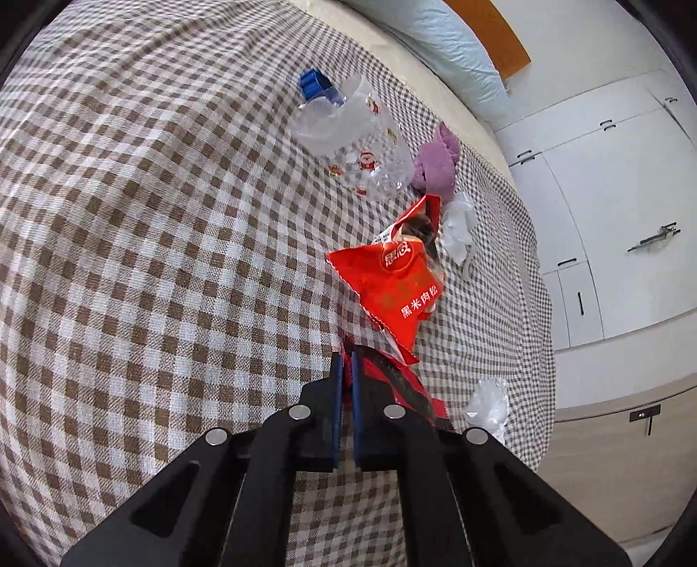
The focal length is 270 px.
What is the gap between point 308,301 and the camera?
13.8 centimetres

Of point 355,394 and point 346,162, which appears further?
point 346,162

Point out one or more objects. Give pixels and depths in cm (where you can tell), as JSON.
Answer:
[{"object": "blue cap", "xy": [315, 85], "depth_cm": 17.8}, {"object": "torn red snack bag", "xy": [392, 288], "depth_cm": 14.6}, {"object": "crushed clear plastic bottle", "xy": [353, 131]}]

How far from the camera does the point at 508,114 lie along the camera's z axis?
0.846 m

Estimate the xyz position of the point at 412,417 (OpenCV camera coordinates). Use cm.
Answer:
(2.0, 3.7, 7.3)

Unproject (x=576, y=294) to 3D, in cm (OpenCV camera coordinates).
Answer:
(118.9, 0.5, 100.0)

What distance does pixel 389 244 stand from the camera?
14.8cm

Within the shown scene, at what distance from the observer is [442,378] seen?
0.718 ft

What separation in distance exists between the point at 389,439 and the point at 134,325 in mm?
94

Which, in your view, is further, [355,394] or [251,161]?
[251,161]

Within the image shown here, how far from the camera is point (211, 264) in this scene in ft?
0.341

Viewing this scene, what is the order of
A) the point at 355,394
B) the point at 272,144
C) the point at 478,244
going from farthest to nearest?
1. the point at 478,244
2. the point at 272,144
3. the point at 355,394

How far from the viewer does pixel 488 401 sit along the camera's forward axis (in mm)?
226

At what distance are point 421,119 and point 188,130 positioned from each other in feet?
1.373

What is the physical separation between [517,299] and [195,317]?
559 mm

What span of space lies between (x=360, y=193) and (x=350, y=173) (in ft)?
0.081

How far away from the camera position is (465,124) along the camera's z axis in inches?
26.47

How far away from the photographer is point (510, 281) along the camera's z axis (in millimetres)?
473
